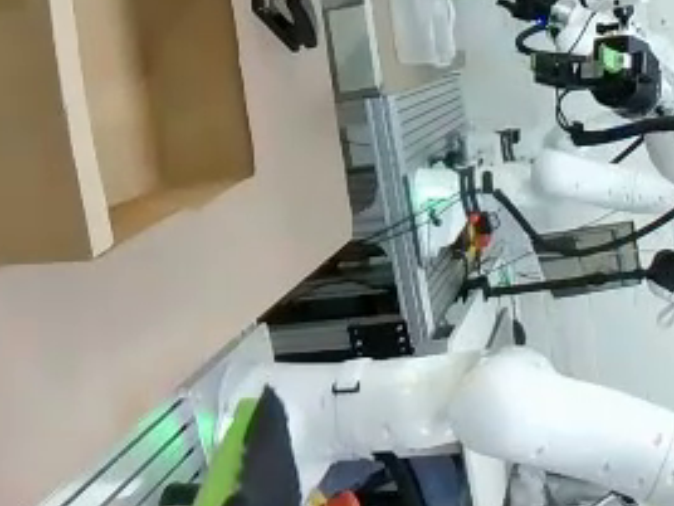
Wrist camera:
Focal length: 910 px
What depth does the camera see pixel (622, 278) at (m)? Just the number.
2.486

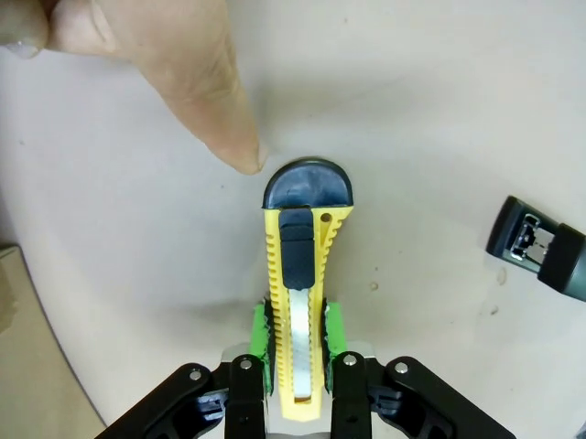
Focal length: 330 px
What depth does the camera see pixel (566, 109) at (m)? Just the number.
0.134

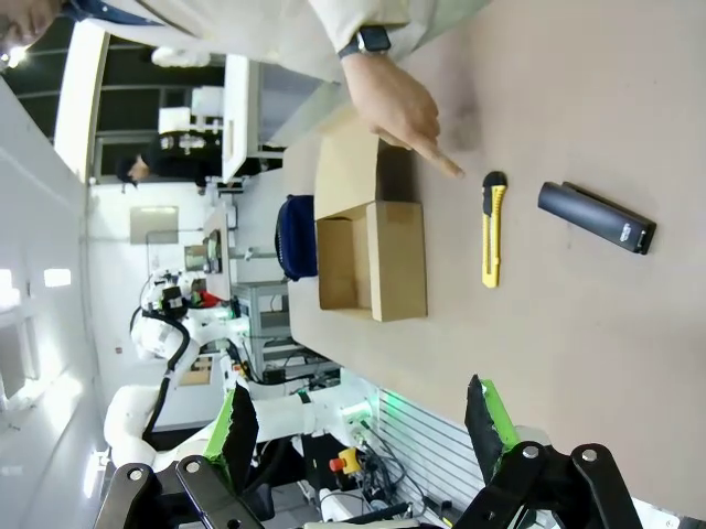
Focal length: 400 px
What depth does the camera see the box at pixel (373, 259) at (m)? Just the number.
0.601

